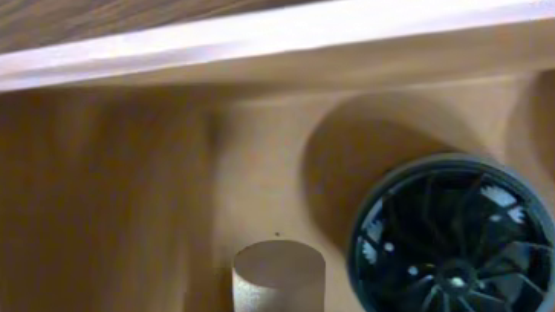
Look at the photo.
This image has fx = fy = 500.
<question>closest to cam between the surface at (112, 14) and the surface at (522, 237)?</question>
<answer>The surface at (522, 237)</answer>
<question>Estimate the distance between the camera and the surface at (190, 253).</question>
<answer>160mm</answer>
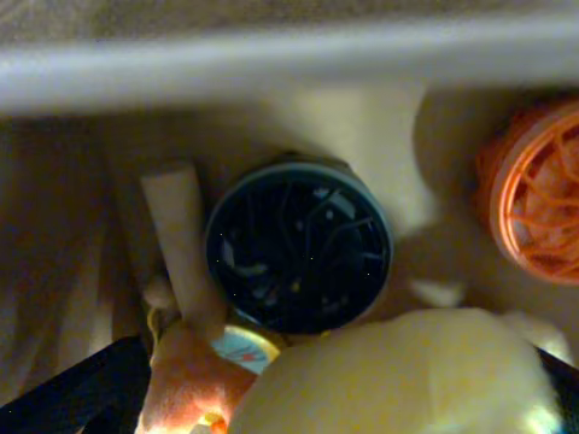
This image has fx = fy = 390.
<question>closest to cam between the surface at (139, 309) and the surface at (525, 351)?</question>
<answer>The surface at (525, 351)</answer>
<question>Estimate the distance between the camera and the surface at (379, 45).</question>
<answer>110mm</answer>
